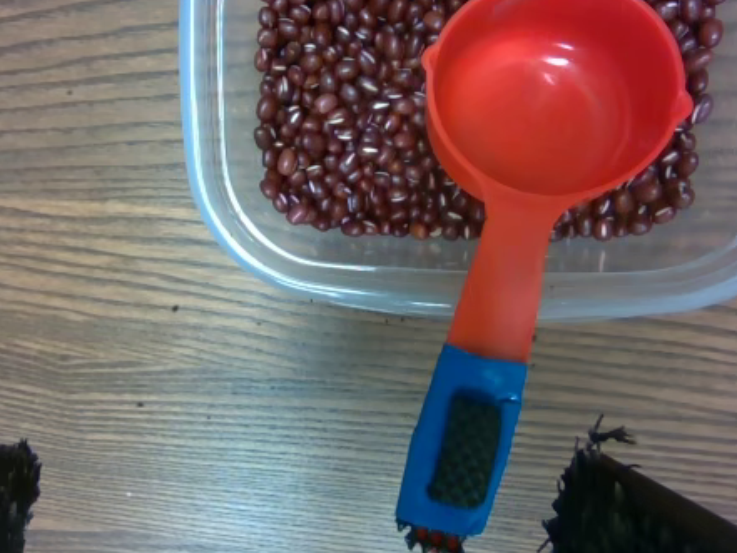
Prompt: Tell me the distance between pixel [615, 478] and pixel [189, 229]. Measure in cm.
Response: Around 18.3 cm, point to point.

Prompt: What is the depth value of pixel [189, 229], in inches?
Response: It's roughly 8.7 in from the lens.

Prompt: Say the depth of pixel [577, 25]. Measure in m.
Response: 0.160 m, roughly.

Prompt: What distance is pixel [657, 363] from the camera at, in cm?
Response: Depth: 22.0 cm.

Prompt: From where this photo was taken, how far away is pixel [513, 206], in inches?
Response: Depth: 5.6 in.

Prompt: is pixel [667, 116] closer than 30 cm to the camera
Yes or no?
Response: yes

